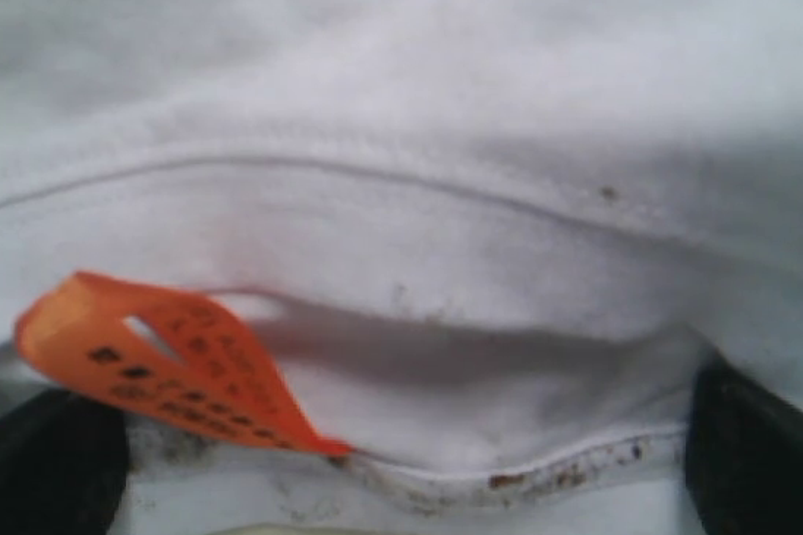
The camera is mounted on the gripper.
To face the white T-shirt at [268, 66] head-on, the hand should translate 18 mm left and 59 mm up.
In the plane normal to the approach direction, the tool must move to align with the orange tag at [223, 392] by 25 mm left and 20 mm up.
